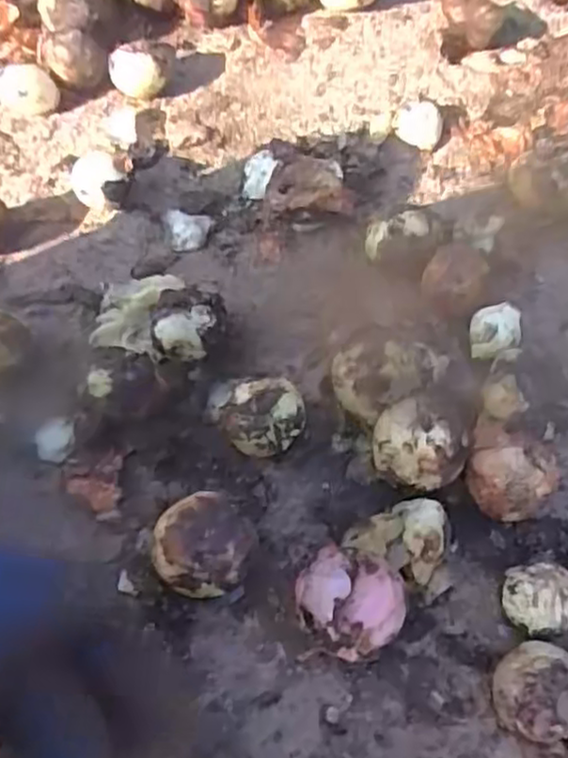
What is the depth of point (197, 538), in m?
0.431
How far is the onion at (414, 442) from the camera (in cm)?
46.9
